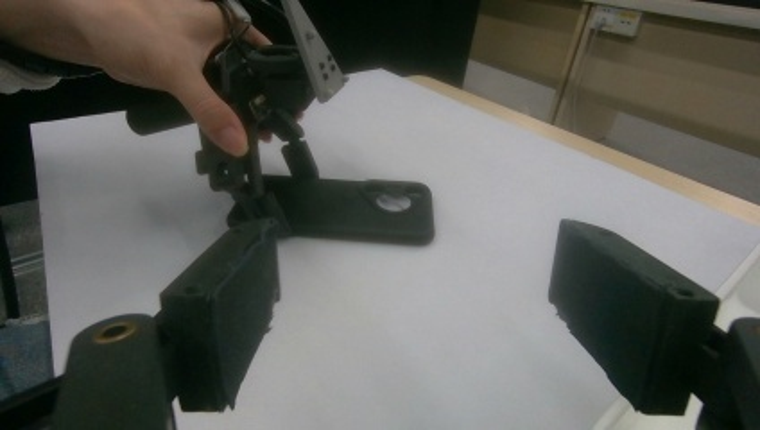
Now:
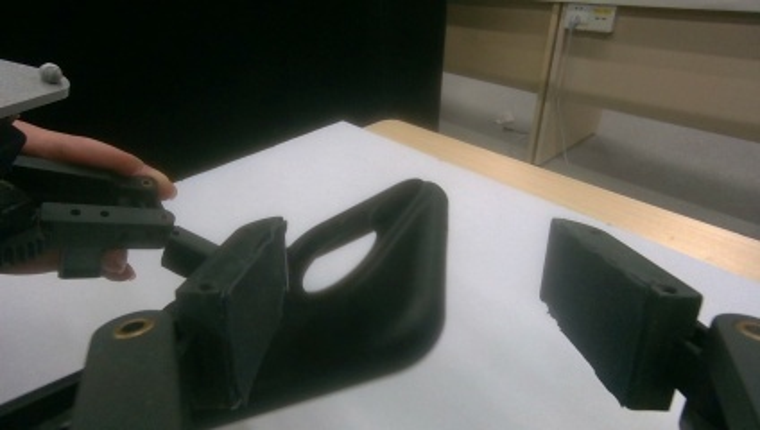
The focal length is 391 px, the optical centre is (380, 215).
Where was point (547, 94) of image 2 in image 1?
[565, 90]
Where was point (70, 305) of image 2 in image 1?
[172, 156]
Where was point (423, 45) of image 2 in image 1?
[455, 27]
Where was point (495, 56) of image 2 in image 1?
[521, 49]
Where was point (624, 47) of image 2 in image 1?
[644, 53]
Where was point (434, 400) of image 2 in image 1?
[445, 231]
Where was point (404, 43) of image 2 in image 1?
[436, 23]
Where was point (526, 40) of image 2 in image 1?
[552, 36]
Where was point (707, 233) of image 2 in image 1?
[670, 178]
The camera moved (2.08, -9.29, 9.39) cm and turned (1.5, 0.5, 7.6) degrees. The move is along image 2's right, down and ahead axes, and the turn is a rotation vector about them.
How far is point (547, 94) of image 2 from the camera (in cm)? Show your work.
Match in image 1: (565, 90)
Lens distortion: small
Without the rotation = (565, 90) rotated by (-1.5, -0.5, -7.6) degrees = (542, 79)
Parallax in y = 79 - 94 = -15 px
Pixels from centre = 79 - 215 = -136 px
Depth = (focal length * move down - pixels from centre * move ahead) / parallax = (391 * (-9.29) - (-136) * 9.39) / (-15) = (-3632.39 - (-1277.04)) / (-15) = -2355.35 / (-15) = 157.0 cm
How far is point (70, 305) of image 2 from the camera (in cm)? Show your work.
Match in image 1: (172, 156)
Lens distortion: small
Without the rotation = (172, 156) rotated by (-1.5, -0.5, -7.6) degrees = (163, 194)
Parallax in y = 194 - 305 = -111 px
Pixels from centre = 194 - 215 = -21 px
Depth = (focal length * move down - pixels from centre * move ahead) / parallax = (391 * (-9.29) - (-21) * 9.39) / (-111) = (-3632.39 - (-197.19)) / (-111) = -3435.2 / (-111) = 30.9 cm
